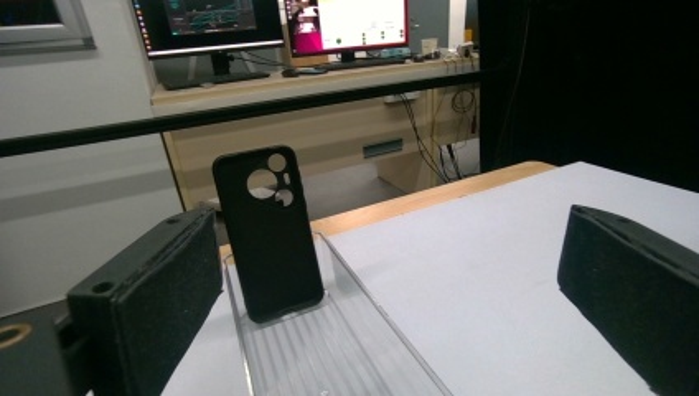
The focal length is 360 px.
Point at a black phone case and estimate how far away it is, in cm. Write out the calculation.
Pixel: (267, 226)
Opposite edges: (251, 151), (289, 313)
Size in pixels = √((289 - 251)² + (313 - 151)²) = 166 px
Real size ≈ 16.6 cm
Distance from the camera = focal length × real size / size in pixels = 360 × 16.6 / 166 = 36.0 cm
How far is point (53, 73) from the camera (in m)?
1.09
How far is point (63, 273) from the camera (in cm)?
128.7
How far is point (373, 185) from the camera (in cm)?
227.2
